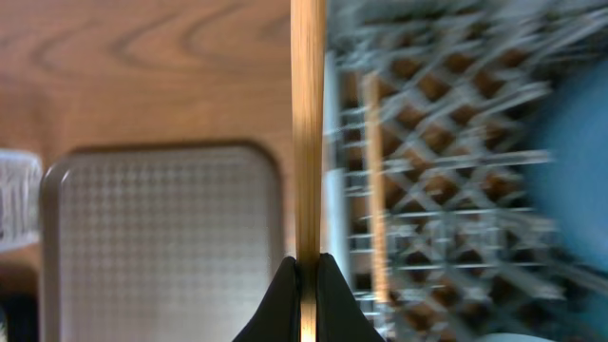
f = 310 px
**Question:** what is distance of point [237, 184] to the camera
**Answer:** Its depth is about 360 mm.

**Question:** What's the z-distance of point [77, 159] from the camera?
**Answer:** Approximately 387 mm.

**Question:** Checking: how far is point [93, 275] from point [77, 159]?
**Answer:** Straight line: 149 mm.

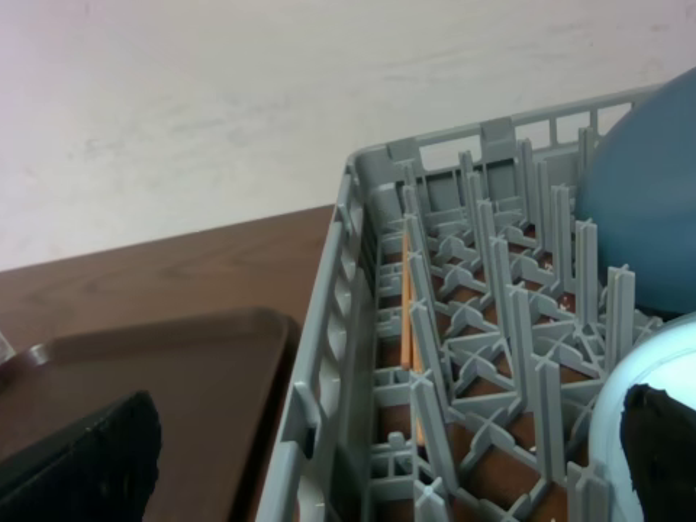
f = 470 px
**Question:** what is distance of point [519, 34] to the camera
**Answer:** Its depth is about 498 mm.

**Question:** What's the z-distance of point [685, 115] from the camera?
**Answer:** Approximately 277 mm.

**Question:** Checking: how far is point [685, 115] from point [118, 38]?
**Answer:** Straight line: 574 mm.

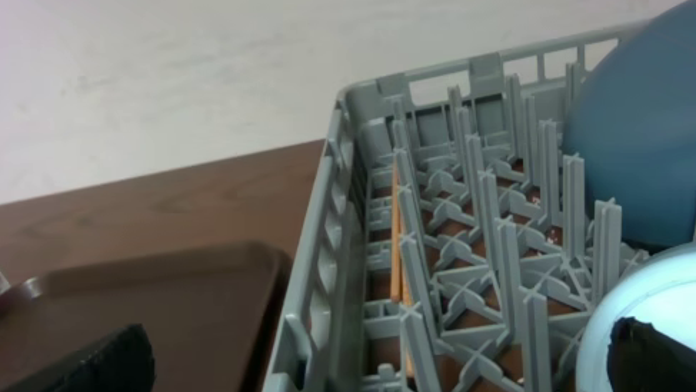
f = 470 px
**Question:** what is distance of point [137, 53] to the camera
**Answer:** Its depth is about 591 mm.

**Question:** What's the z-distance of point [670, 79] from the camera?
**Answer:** Approximately 269 mm.

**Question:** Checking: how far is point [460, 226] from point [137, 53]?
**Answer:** Straight line: 462 mm.

